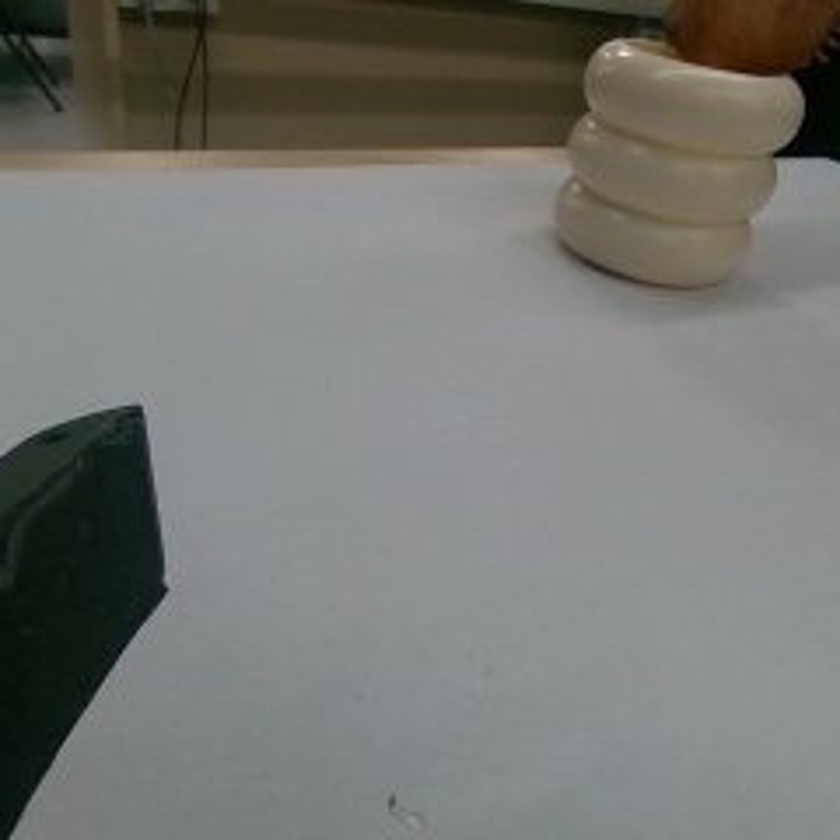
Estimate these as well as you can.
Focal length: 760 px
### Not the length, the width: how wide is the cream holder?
10.0cm

